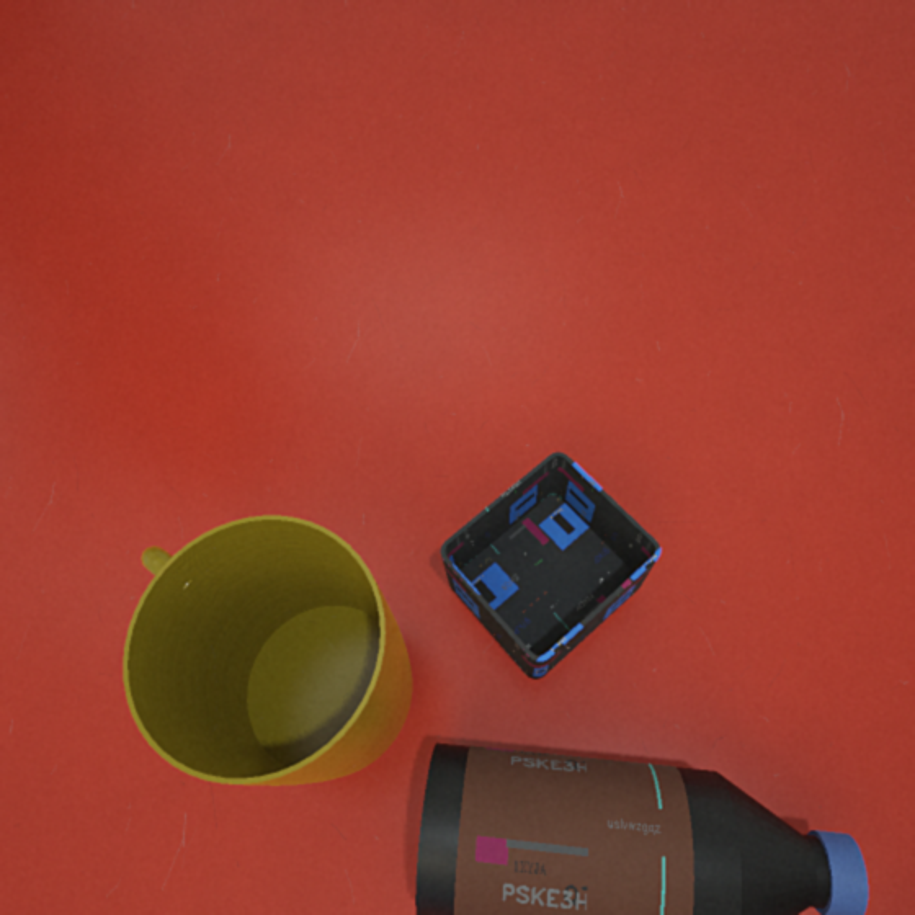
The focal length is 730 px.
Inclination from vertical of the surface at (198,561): 0 degrees
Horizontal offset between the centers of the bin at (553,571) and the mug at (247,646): 12.3 cm
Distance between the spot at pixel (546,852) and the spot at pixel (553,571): 14.4 cm
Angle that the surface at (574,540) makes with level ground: 0 degrees
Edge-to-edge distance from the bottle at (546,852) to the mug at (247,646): 2.0 cm
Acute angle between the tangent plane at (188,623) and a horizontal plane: 89 degrees
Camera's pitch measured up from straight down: 26 degrees
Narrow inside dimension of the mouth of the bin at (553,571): 6.7 cm
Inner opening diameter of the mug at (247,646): 9.1 cm
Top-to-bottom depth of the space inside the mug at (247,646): 11.7 cm
